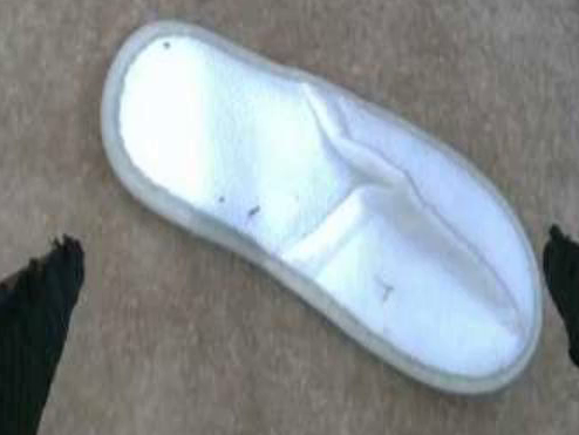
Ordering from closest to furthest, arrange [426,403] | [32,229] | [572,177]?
[32,229], [426,403], [572,177]

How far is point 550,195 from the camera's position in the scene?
410 millimetres

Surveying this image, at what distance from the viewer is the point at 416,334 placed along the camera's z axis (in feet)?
1.06

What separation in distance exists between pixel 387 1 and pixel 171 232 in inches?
7.61

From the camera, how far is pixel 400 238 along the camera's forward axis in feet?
1.06

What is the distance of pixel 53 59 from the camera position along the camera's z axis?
0.30m

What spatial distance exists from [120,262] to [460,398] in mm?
208

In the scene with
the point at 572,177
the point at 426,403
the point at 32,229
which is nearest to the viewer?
the point at 32,229

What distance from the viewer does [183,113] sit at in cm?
30.1

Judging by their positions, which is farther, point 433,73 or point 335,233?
point 433,73

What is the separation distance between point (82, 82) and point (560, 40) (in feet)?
1.15

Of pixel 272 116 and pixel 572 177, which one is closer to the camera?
pixel 272 116

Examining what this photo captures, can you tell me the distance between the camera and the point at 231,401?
0.29m

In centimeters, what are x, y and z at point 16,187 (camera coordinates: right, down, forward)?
(-13.5, -1.1, 27.9)

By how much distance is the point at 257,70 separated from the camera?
328 mm

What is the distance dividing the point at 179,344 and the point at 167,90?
0.325 ft

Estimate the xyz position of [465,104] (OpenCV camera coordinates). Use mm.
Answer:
(120, -57, 398)

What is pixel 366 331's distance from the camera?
1.053ft

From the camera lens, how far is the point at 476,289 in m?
0.33

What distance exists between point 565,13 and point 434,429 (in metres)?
0.28

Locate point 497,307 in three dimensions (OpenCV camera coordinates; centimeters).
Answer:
(11.9, 3.9, 32.9)

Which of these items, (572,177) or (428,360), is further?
(572,177)

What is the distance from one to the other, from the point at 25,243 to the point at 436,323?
22.2cm
